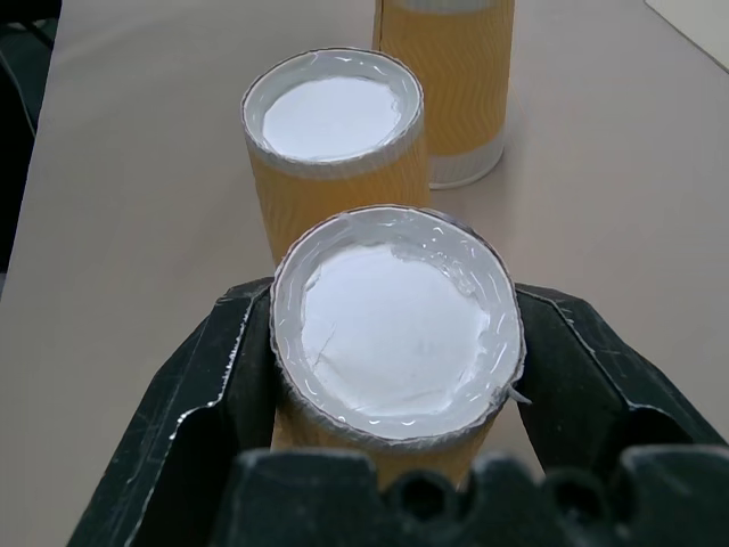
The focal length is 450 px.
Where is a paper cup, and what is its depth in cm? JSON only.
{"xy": [333, 119], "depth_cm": 13.1}
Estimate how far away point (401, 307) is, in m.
0.088
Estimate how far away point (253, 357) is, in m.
0.075
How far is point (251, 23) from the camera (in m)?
0.324
